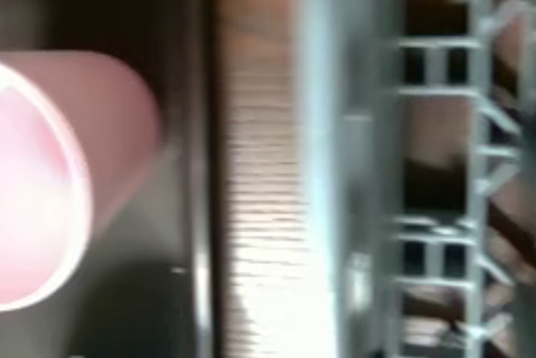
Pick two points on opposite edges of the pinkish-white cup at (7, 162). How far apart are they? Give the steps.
Physical size ≈ 7.5 cm
Opposite edges: (7, 52), (7, 309)
Size in the image = 309 - 52 = 257 px
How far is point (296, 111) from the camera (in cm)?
26.8
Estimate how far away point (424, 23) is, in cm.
24.6
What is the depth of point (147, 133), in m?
0.264
